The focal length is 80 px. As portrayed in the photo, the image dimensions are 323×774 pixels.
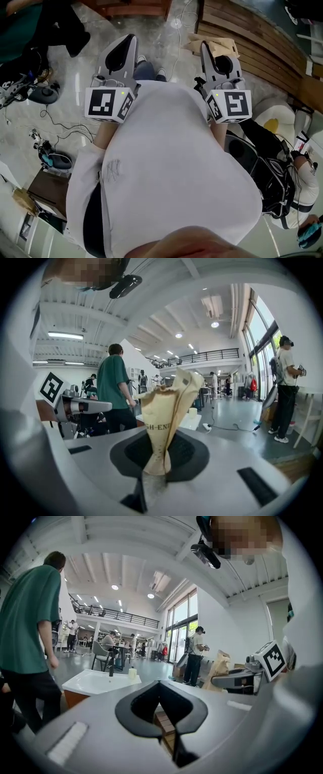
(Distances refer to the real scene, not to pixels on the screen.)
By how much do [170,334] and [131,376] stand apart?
5.756m

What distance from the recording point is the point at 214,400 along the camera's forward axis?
342.1cm

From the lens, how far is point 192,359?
622.0cm

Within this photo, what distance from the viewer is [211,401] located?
3366mm

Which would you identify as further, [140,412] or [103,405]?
[140,412]

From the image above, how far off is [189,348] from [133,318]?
23.573 ft

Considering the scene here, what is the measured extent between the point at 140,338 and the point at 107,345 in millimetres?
5174

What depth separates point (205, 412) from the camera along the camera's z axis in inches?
81.07

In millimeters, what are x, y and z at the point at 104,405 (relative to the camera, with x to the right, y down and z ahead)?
(-159, 50, 175)

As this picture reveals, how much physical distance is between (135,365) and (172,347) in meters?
4.740

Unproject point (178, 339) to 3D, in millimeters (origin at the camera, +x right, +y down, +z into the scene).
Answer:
(1495, -4628, 6678)

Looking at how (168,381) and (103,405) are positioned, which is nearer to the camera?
(103,405)

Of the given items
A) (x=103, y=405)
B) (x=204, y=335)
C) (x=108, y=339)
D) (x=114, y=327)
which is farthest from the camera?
(x=204, y=335)

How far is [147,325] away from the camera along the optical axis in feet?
18.059

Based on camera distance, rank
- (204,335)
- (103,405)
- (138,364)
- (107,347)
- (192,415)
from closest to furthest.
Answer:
(103,405), (192,415), (107,347), (138,364), (204,335)

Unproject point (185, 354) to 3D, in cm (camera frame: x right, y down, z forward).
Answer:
(260.3, -385.3, 850.9)

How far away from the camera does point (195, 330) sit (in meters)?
5.579

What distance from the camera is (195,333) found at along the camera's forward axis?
223.90 inches

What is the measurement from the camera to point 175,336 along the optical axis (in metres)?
6.712

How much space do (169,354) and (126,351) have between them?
5.774m

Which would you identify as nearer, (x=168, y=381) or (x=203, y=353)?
(x=203, y=353)

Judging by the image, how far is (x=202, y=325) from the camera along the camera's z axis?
15.650 feet

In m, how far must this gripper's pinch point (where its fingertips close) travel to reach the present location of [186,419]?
0.769

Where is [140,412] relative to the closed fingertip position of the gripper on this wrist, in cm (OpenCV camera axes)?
(-71.7, 75.5, 219.3)

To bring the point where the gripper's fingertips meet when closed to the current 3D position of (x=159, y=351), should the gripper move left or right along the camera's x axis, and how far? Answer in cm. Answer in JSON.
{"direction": "left", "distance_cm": 40.3}

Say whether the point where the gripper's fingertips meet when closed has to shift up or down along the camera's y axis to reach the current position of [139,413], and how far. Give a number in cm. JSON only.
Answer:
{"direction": "down", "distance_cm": 75.4}

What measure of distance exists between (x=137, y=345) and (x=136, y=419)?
8.825 meters
